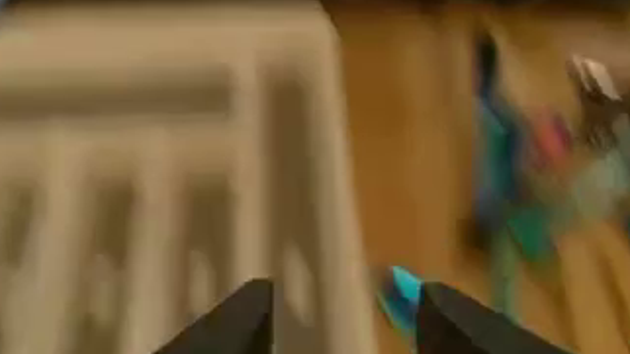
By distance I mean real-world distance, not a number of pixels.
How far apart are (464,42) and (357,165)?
0.587 ft

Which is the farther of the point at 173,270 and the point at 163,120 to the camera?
the point at 163,120

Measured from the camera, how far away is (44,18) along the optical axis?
1.652 ft

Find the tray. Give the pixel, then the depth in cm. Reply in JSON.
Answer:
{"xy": [49, 216], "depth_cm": 40.0}

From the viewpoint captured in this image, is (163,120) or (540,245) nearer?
(540,245)

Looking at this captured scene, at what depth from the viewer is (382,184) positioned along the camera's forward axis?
44.5cm

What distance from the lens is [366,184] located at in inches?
17.52

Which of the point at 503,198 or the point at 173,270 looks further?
the point at 503,198

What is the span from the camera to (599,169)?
45.5 centimetres

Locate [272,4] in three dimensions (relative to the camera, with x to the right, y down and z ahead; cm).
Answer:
(-3.9, -15.5, 57.9)

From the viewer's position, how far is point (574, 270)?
39.8 centimetres

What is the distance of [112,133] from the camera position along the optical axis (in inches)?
17.16

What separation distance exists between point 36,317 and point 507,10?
47.3cm

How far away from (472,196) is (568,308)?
9.6 centimetres

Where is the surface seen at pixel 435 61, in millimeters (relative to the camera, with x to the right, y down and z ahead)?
(101, -97, 542)

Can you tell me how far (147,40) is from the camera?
1.661 ft

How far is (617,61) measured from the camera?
54.3 centimetres

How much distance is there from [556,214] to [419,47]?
19.9cm
